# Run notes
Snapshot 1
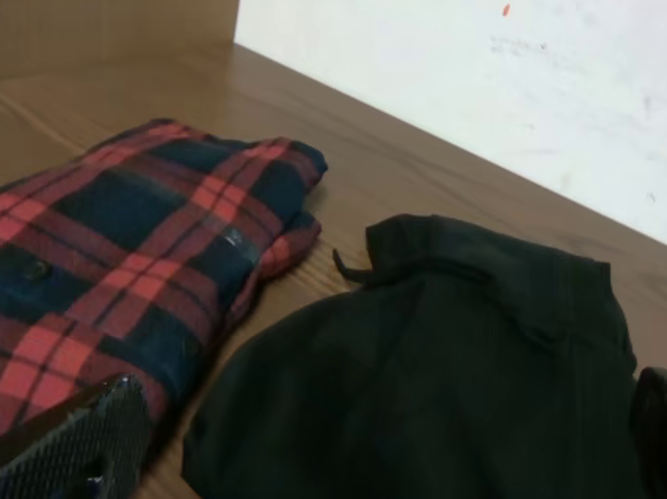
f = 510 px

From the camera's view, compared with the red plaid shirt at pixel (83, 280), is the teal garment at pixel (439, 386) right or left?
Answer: right
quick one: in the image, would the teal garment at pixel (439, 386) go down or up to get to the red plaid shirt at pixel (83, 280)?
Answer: up
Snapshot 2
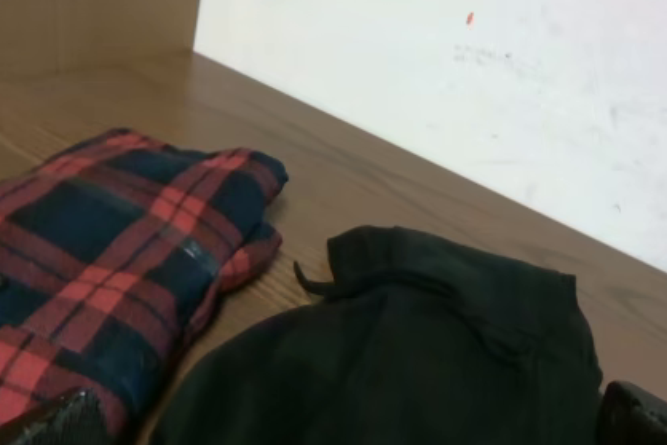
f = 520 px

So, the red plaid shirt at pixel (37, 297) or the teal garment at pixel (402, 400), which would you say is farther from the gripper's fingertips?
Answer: red plaid shirt
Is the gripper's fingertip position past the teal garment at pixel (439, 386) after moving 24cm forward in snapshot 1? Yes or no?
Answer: yes
